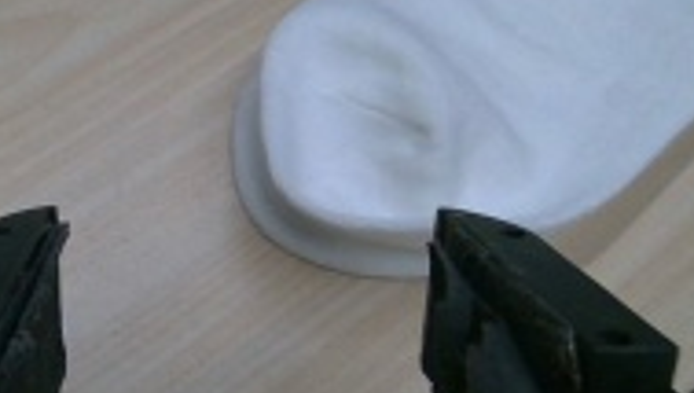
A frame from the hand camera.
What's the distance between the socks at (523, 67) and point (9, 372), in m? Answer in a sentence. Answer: The socks at (523, 67) and point (9, 372) are 0.163 metres apart.
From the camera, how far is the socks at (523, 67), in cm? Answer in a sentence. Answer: The socks at (523, 67) has a depth from the camera of 20.7 centimetres.
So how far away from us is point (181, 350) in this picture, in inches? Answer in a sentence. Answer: Point (181, 350) sits 5.8 inches from the camera.
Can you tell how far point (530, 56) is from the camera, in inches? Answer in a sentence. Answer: The depth of point (530, 56) is 8.3 inches.
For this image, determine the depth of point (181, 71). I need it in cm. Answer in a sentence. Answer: Along the camera's viewing axis, point (181, 71) is 19.1 centimetres out.
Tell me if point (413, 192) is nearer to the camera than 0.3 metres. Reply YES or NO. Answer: YES
